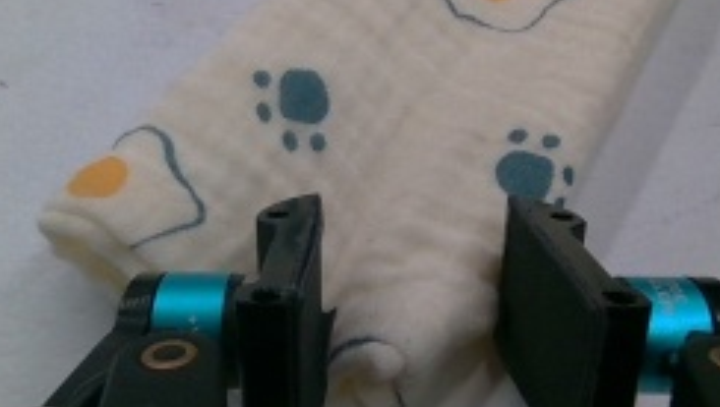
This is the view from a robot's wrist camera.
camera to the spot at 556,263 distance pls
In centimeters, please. 8.0 cm.
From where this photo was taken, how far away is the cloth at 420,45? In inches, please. About 5.2 in from the camera.
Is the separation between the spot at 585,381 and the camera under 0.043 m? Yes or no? no
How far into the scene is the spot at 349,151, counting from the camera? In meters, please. I'd estimate 0.112 m.
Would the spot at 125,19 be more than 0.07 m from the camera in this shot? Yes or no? yes
